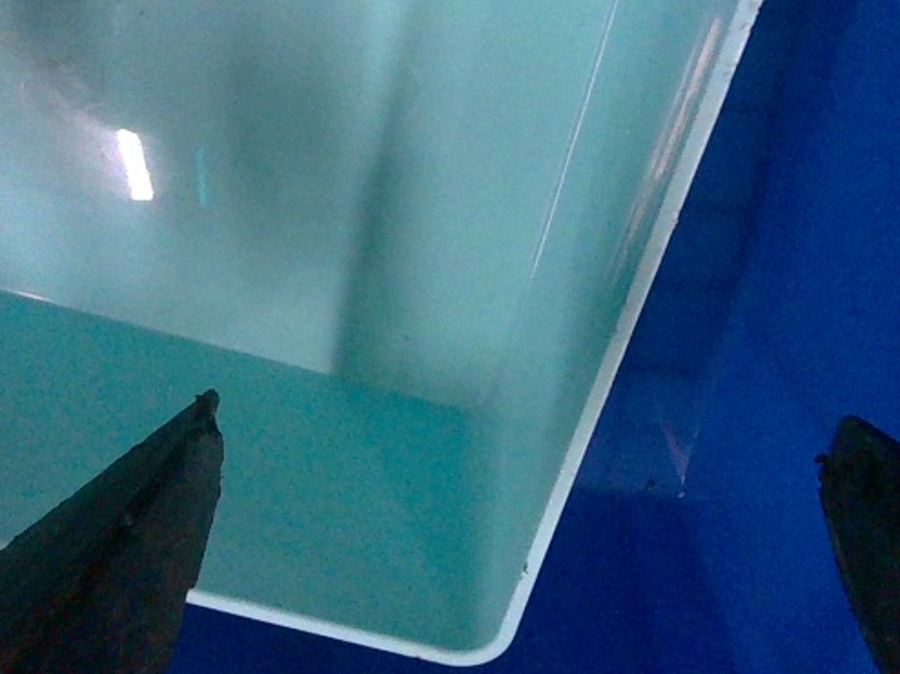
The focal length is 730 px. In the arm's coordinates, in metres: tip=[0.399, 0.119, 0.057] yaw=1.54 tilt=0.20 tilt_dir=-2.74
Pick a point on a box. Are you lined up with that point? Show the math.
Box: pixel (317, 86)
Where the gripper would land: (527, 188)
Gap right in the image ≈ -0.066 m
Gap up in the image ≈ 0.031 m
Image right, in the arm's axes = (cos(yaw), sin(yaw)) = (cos(1.54), sin(1.54)) = (0.031, 1.000)
Image up, in the arm's axes = (-sin(yaw), cos(yaw)) = (-1.000, 0.031)
Move = gap right × image right + gap up × image up = -0.066 × (0.031, 1.000) + 0.031 × (-1.000, 0.031) = (-0.033, -0.065) m
Goal = tip + move = (0.399, 0.119) + (-0.033, -0.065) = (0.366, 0.054) m
Distance to move = √((-0.033)² + (-0.065)²) = 0.073 m
Lined up (within 0.02 m)? 0.073 ≥ 0.02, so no
